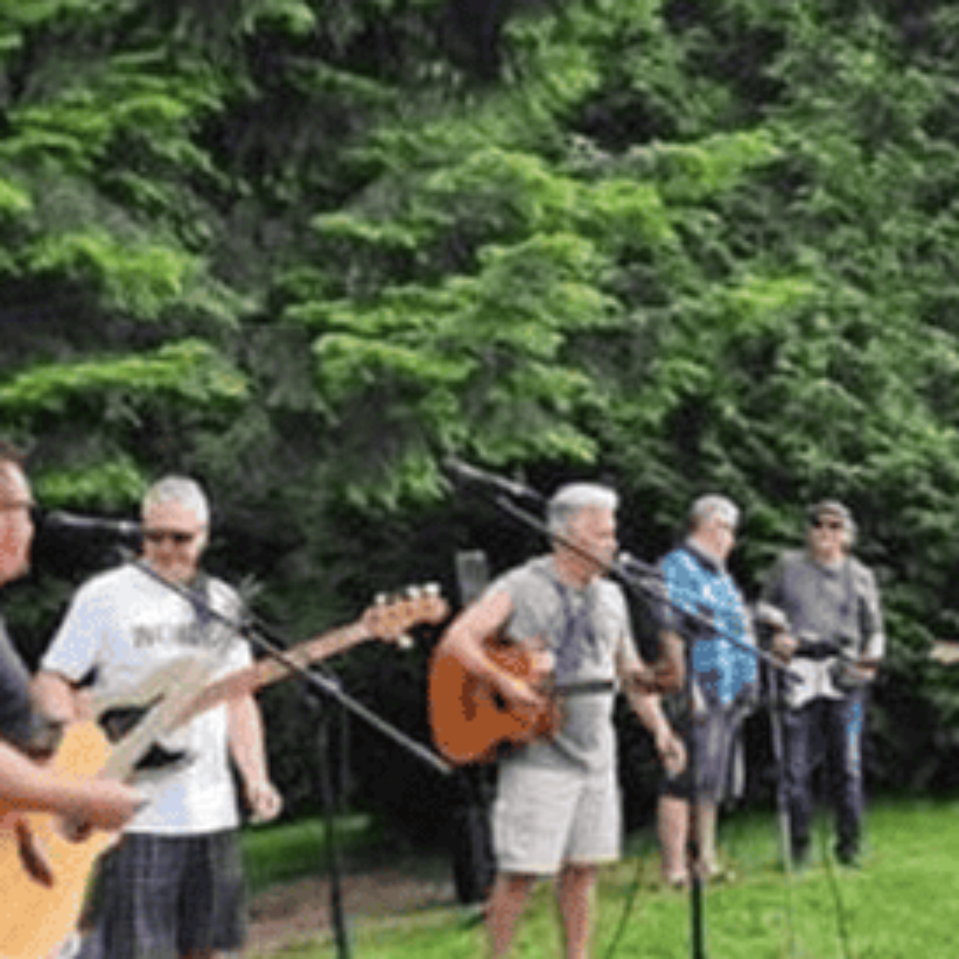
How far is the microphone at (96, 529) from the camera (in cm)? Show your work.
Edges: (38, 518), (141, 534)
Actual size parallel to the image plane ≈ 24.4 cm
Size in pixels = sqrt((141 - 38)^2 + (534 - 518)^2) = 104 px
Focal length ≈ 2020 px
Depth = focal length * actual size / size in pixels = 2020 * 24.4 / 104 = 473.9 cm
